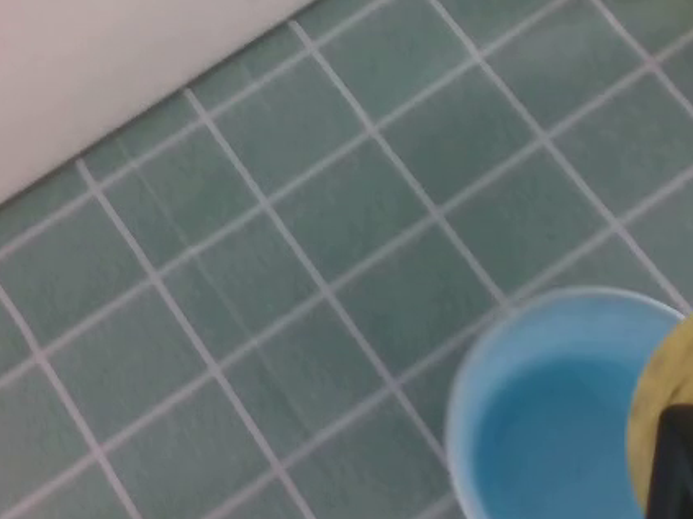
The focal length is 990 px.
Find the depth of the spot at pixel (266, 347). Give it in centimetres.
35.0 cm
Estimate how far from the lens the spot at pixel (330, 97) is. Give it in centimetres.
37.4 cm
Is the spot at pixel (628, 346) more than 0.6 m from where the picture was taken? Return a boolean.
false
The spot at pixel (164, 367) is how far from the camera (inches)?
13.8 in
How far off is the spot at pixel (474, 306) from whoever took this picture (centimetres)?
34.6 cm
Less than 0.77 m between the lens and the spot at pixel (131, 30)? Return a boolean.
true
